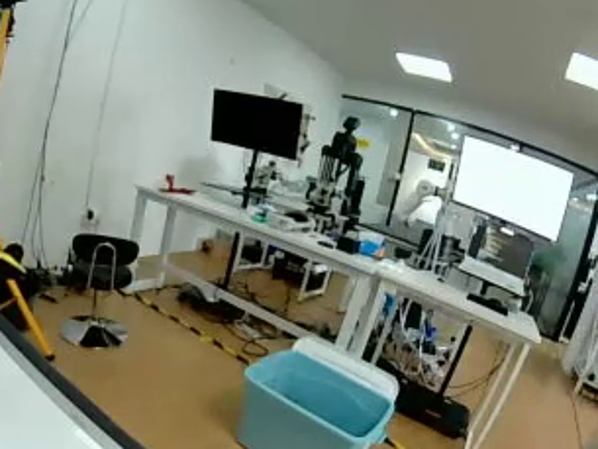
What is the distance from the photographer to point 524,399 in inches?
104.45

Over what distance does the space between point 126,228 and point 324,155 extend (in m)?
1.877

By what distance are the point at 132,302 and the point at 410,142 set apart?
4486 mm

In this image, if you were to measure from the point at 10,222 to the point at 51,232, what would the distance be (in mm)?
340

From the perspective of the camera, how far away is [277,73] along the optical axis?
14.809 ft

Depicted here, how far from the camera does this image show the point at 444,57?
407.8 centimetres

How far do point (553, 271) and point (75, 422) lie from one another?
584.7cm

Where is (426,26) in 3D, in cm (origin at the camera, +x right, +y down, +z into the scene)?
(128.2, -186.9, 347.5)

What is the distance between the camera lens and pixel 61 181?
8.151 feet

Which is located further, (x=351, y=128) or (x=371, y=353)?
(x=351, y=128)

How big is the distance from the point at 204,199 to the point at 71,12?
5.281 feet

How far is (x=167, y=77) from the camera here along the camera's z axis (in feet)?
10.332

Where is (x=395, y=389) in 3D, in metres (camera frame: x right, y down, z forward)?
(0.446, 0.690, 1.676)

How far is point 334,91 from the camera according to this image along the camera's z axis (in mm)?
5839

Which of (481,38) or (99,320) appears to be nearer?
(99,320)

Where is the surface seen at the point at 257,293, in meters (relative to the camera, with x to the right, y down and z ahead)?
(-0.334, 0.560, 3.340)

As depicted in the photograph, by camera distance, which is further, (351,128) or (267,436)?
(351,128)

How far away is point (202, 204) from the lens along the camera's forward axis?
2.285 meters

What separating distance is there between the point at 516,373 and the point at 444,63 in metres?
3.638

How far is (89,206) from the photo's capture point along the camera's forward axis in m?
2.744

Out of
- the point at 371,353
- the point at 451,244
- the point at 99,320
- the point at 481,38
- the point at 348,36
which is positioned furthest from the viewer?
the point at 348,36

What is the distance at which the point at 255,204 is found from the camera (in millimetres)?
2808

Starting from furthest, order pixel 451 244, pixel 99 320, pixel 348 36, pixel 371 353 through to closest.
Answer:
1. pixel 348 36
2. pixel 451 244
3. pixel 371 353
4. pixel 99 320
